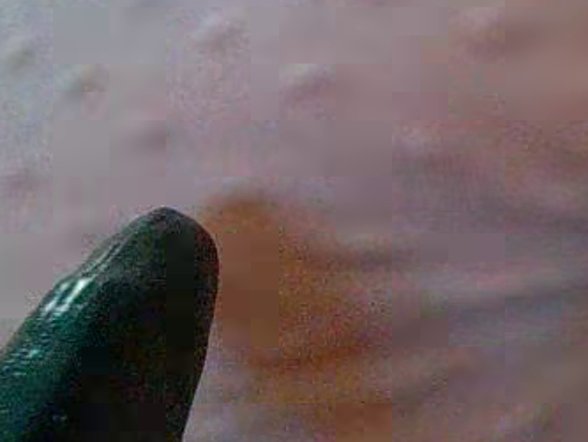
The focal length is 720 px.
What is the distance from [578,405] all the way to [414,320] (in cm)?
2.5

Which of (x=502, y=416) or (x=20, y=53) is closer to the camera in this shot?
(x=502, y=416)

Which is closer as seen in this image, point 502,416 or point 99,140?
point 502,416

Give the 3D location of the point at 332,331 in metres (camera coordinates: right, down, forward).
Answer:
(0.006, 0.016, 0.104)

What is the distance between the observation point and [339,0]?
0.104 metres

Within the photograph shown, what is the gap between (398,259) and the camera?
10.1 centimetres

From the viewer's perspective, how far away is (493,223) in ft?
0.317

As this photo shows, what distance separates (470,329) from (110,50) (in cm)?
7.7

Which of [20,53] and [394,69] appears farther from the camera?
[20,53]

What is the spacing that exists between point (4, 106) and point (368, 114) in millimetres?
75

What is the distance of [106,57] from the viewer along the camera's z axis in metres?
0.128

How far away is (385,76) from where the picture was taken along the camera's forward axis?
0.326 feet

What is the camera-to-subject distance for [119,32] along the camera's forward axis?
0.419 ft

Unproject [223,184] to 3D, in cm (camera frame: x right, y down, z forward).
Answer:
(-1.0, -0.5, 11.1)

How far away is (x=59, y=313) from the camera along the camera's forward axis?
73 millimetres

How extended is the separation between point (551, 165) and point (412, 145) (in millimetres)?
19

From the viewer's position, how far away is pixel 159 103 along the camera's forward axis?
4.62 inches

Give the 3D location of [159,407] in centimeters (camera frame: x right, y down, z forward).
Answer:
(-1.4, 1.9, 7.8)

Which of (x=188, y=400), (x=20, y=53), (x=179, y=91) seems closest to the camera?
(x=188, y=400)

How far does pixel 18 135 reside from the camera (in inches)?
5.38

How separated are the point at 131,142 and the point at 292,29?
0.107 feet

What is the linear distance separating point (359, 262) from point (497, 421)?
2.9 cm

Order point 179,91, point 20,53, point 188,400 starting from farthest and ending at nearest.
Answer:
point 20,53
point 179,91
point 188,400
